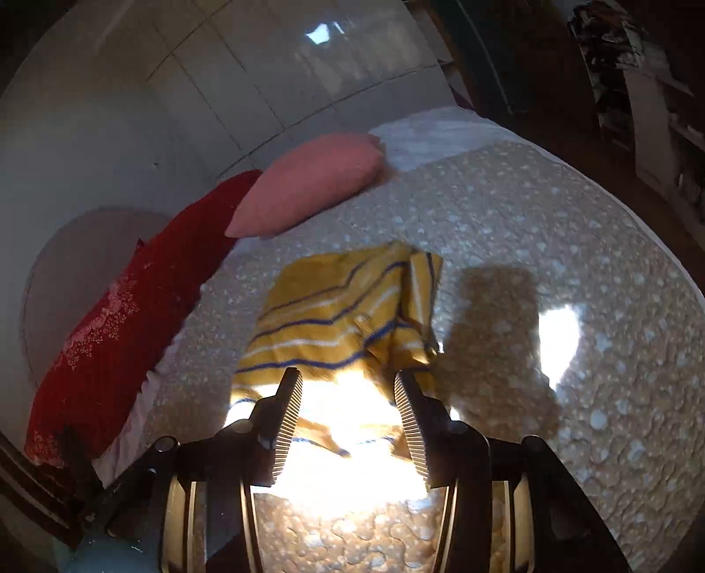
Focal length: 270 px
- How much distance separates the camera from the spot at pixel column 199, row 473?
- Roughly 62 millimetres.
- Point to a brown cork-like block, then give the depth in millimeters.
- Can't see any brown cork-like block.
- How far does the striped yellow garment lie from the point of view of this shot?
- Roughly 253 millimetres.
